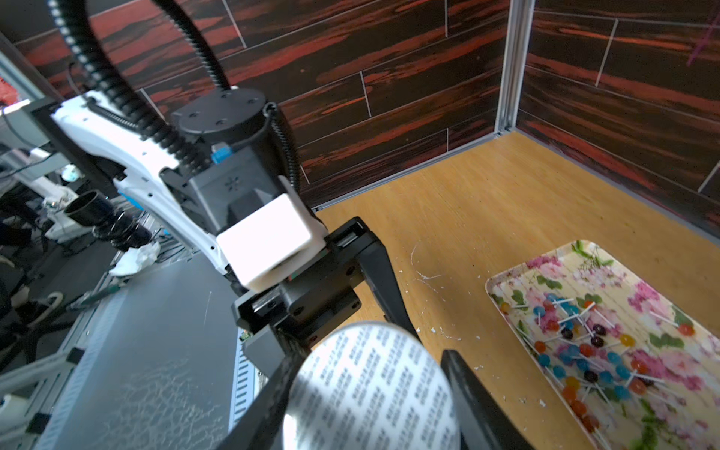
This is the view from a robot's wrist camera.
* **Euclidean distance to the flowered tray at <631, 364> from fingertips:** 0.440 m.
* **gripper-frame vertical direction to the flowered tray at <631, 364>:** Down.
